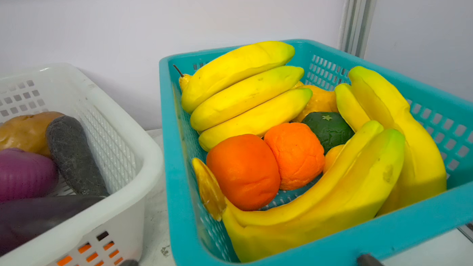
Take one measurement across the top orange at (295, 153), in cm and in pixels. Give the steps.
Physical span ≈ 5.1 cm
Endpoints: (276, 160), (322, 145)
Apparent span = √((322 - 276)² + (160 - 145)²) = 48 px
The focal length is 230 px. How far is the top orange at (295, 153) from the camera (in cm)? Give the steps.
Depth = focal length · physical span / apparent span = 230 · 5.1 / 48 = 24.4 cm
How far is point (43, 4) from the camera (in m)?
0.31
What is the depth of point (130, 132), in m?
0.18
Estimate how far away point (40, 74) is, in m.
0.33
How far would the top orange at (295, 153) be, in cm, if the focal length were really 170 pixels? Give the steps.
Depth = focal length · physical span / apparent span = 170 · 5.1 / 48 = 18.1 cm
